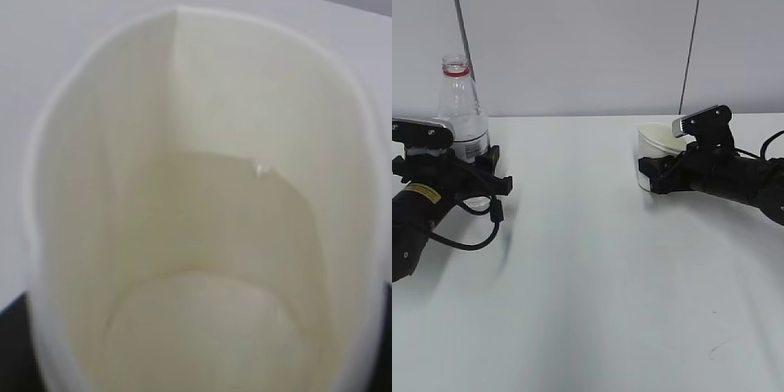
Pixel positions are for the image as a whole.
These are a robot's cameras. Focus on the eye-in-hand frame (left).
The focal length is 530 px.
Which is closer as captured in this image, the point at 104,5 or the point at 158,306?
the point at 158,306

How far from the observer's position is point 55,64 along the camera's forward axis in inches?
10.31

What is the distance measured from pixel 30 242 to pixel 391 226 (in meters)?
0.12

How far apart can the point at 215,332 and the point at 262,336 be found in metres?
0.01

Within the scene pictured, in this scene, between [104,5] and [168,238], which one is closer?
[168,238]

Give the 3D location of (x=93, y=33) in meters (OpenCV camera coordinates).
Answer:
(-0.054, -0.085, 0.279)

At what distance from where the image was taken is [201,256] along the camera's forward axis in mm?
175

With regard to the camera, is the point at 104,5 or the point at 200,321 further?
the point at 104,5

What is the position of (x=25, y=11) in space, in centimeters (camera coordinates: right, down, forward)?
(-9.5, -10.4, 29.9)

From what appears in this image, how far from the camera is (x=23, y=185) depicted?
20.2cm

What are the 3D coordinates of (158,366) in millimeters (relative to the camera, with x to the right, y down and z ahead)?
(-10, 48, 157)

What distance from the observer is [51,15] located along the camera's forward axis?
29.4cm

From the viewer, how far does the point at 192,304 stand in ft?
0.55

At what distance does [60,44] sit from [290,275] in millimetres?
178

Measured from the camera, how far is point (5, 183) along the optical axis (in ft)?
0.69

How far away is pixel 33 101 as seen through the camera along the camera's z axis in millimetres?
243

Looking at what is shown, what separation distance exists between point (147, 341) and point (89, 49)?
0.16m

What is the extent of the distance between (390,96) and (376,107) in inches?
0.56

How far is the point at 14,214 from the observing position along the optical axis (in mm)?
198

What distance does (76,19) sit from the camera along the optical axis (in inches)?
11.36
